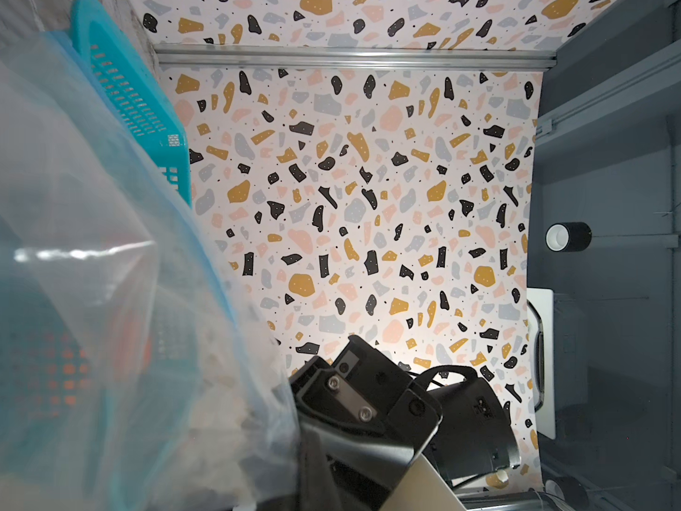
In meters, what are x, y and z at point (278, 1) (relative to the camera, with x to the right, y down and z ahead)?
(-0.115, -0.426, 0.573)

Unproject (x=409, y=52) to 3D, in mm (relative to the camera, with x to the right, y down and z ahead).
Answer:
(147, -425, 751)

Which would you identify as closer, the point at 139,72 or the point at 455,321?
the point at 139,72

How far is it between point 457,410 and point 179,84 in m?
0.768

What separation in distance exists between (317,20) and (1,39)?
1.736ft

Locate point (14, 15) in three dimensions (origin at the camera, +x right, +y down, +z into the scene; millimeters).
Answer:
(-278, -193, 243)

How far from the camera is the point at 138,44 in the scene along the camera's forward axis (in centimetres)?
51.9

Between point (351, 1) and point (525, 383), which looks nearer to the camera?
point (351, 1)

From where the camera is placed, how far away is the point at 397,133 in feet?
2.569

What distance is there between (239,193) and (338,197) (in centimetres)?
23.1

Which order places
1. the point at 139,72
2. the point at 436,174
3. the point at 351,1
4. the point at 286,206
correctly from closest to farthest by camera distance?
1. the point at 139,72
2. the point at 351,1
3. the point at 286,206
4. the point at 436,174

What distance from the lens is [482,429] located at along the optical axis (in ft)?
0.709

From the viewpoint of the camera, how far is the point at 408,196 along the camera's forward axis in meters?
0.797

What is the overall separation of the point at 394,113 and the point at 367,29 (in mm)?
176

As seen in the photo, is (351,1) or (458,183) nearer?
(351,1)

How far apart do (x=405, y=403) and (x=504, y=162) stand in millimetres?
833

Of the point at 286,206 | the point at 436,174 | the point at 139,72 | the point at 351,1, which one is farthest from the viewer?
the point at 436,174

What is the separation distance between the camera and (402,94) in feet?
2.558

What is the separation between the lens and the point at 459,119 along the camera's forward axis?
2.674ft

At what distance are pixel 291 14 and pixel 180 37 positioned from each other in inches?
9.17

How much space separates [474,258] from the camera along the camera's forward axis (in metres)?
0.843

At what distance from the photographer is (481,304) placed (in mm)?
848

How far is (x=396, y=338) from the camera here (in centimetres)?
79.3
